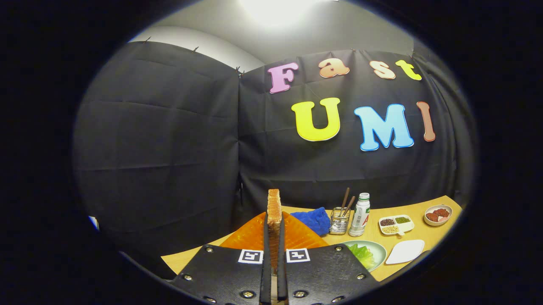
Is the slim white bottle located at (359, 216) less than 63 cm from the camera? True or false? True.
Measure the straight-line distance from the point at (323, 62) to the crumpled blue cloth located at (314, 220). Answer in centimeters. 115.1 cm.
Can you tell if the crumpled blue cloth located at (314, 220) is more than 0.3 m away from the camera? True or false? True.
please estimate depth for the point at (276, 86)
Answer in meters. 0.911 m.
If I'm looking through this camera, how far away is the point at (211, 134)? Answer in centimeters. 82.8 cm.
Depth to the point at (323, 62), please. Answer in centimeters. 74.5 cm.
